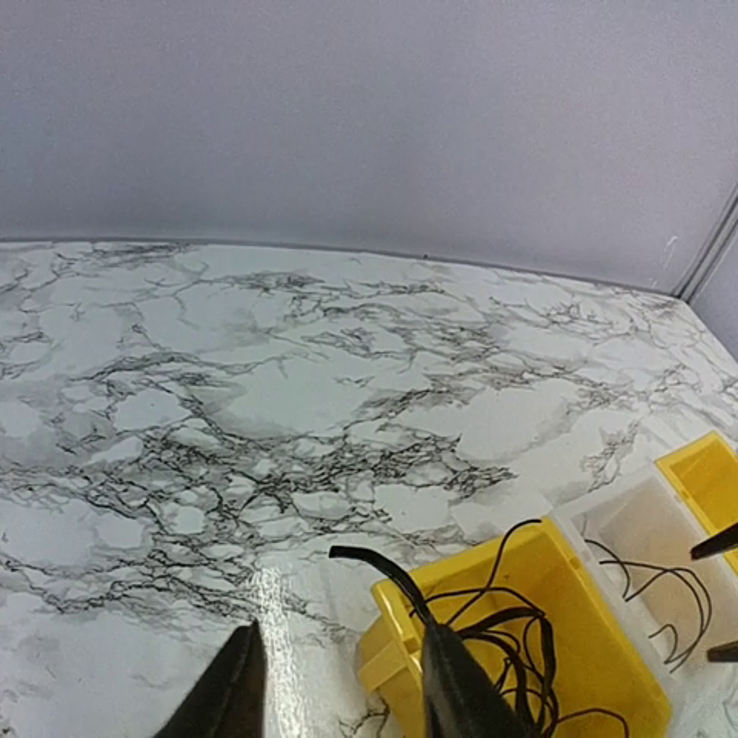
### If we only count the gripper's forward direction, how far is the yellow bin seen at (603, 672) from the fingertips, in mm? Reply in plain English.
The axial distance from the jaws to the yellow bin seen at (603, 672) is 80 mm.

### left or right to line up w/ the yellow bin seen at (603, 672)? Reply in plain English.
In the photo, the yellow bin seen at (603, 672) is found to the right of the gripper.

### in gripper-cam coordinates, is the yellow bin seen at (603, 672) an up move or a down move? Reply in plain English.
To aim directly at the yellow bin seen at (603, 672), the end effector must shift, in its own camera frame, down.

